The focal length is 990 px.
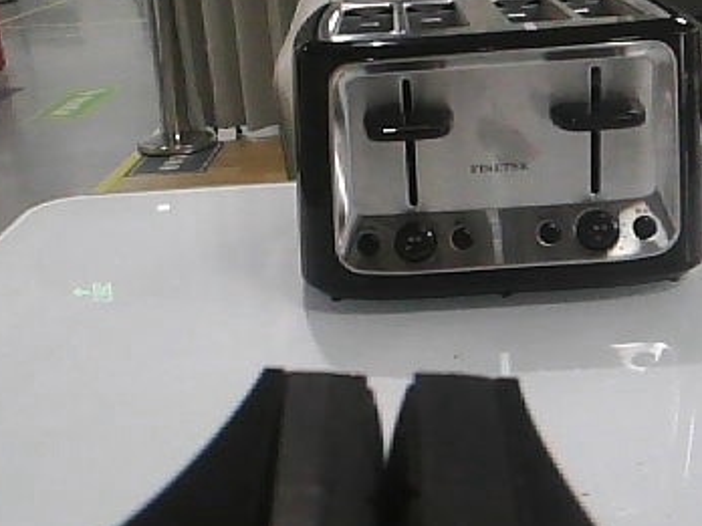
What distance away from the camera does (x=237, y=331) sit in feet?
2.082

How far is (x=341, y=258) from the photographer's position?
0.631 meters

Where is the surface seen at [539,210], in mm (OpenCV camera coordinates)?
(120, -33, 623)

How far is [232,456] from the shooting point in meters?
0.098

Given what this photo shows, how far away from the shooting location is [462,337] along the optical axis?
602 mm

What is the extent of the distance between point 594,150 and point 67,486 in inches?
14.05

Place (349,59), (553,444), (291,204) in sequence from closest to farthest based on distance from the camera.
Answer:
(553,444)
(349,59)
(291,204)

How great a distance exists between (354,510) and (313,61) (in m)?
0.527

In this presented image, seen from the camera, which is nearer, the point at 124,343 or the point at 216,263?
the point at 124,343

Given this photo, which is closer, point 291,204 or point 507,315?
point 507,315

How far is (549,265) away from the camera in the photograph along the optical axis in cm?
61.9

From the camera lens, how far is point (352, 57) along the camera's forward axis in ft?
1.947

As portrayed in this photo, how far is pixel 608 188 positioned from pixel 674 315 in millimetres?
89

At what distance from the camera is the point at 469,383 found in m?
0.112

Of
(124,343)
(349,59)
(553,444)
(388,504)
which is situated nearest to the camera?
(388,504)

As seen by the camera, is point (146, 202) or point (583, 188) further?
point (146, 202)

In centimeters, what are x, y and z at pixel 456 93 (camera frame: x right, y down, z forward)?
(6.5, -10.3, 59.6)

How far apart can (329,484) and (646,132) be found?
547 mm

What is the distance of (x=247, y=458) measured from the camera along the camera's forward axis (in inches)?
3.85

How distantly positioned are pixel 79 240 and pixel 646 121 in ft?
1.535

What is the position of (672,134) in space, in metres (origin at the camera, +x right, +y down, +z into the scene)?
(0.199, -0.080, 0.602)

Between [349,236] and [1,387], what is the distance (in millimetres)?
224

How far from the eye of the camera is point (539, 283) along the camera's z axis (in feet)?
2.068
